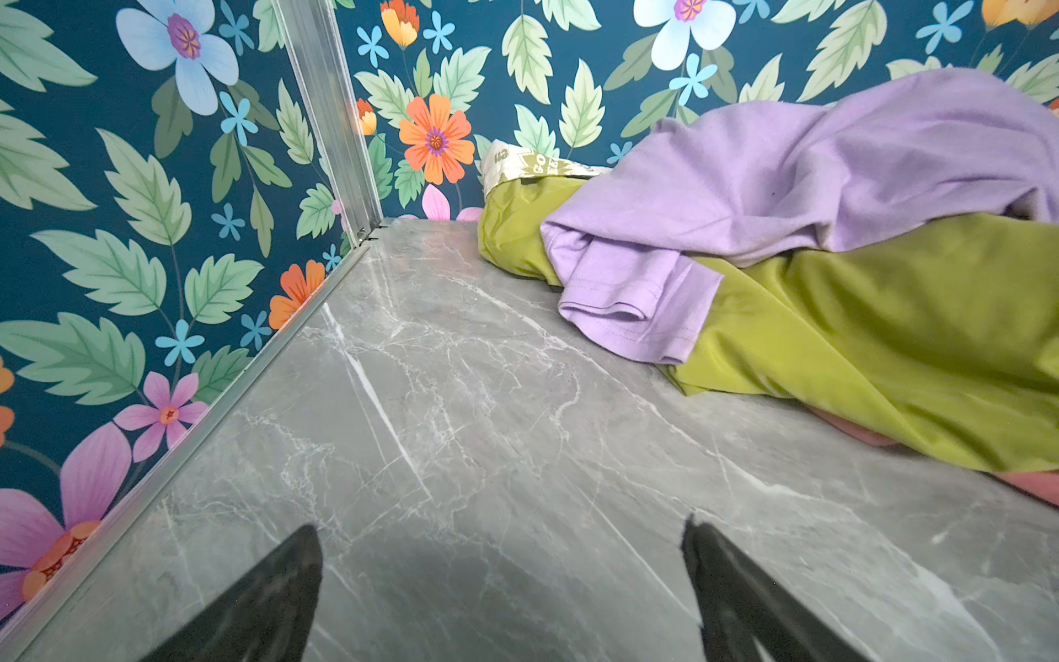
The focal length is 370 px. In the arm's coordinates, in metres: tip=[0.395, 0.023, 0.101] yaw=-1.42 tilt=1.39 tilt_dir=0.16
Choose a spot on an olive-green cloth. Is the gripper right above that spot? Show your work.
Olive-green cloth: pixel (906, 332)
Going straight down, the gripper lands at: (514, 660)
Gap right in the picture ~ 0.204 m
Gap up in the picture ~ 0.104 m
Picture right, in the arm's axes = (cos(yaw), sin(yaw)) = (cos(-1.42), sin(-1.42)) = (0.150, -0.989)
Picture up, in the arm's axes = (-sin(yaw), cos(yaw)) = (0.989, 0.150)
Move = gap right * picture right + gap up * picture up = 0.204 * (0.150, -0.989) + 0.104 * (0.989, 0.150) = (0.133, -0.186) m
Goal = tip + move = (0.395, 0.023) + (0.133, -0.186) = (0.528, -0.163) m
Length of the move = sqrt(0.133**2 + (-0.186)**2) = 0.229 m
Lined up (within 0.02 m)? 0.229 >= 0.02, so no
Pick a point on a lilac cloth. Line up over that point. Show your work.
Lilac cloth: pixel (766, 180)
Going straight down, the gripper lands at: (514, 660)
Gap right in the picture ~ 0.199 m
Gap up in the picture ~ 0.242 m
Picture right, in the arm's axes = (cos(yaw), sin(yaw)) = (cos(-1.42), sin(-1.42)) = (0.150, -0.989)
Picture up, in the arm's axes = (-sin(yaw), cos(yaw)) = (0.989, 0.150)
Move = gap right * picture right + gap up * picture up = 0.199 * (0.150, -0.989) + 0.242 * (0.989, 0.150) = (0.269, -0.161) m
Goal = tip + move = (0.395, 0.023) + (0.269, -0.161) = (0.664, -0.138) m
Length of the move = sqrt(0.269**2 + (-0.161)**2) = 0.313 m
Lined up before moving (within 0.02 m)? 0.313 >= 0.02, so no
